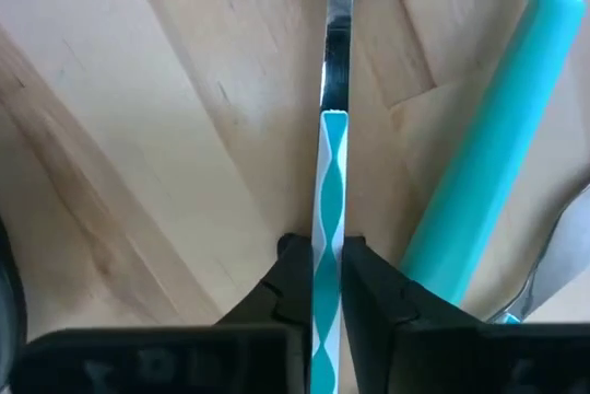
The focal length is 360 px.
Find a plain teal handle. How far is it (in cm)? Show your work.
Pixel: (456, 228)
Endpoints: (469, 130), (525, 155)
Span in pixels = √((525 - 469)² + (155 - 130)²) = 61 px
Actual span ≈ 1.3 cm
Depth = focal length × actual span / span in pixels = 360 × 1.3 / 61 = 7.7 cm
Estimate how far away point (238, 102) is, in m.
0.09
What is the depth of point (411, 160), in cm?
8.9
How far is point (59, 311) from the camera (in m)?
0.12
